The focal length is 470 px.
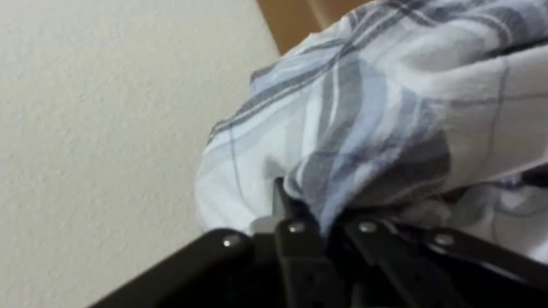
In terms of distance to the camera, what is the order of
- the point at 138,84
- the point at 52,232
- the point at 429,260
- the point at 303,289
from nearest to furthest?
1. the point at 303,289
2. the point at 429,260
3. the point at 52,232
4. the point at 138,84

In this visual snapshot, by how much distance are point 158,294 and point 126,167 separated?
0.53 meters

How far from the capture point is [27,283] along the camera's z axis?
1.617 ft

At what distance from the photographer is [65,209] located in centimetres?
54.0

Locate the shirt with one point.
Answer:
(488, 113)

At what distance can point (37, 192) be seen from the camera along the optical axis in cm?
53.6

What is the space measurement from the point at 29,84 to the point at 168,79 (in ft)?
0.63

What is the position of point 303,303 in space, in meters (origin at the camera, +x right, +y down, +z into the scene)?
(0.006, 0.029, 0.091)

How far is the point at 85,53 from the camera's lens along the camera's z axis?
2.093ft

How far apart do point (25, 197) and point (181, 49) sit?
0.32 m

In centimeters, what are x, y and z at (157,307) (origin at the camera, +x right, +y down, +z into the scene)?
(-2.4, 3.2, 9.3)

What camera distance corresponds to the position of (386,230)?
0.13m

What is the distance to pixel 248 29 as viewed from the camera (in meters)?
0.79

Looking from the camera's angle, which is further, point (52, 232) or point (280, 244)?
point (52, 232)

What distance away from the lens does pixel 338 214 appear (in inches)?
5.52

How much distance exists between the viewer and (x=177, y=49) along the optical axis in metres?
0.71

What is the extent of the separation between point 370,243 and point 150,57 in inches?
24.27

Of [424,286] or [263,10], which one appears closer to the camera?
[424,286]
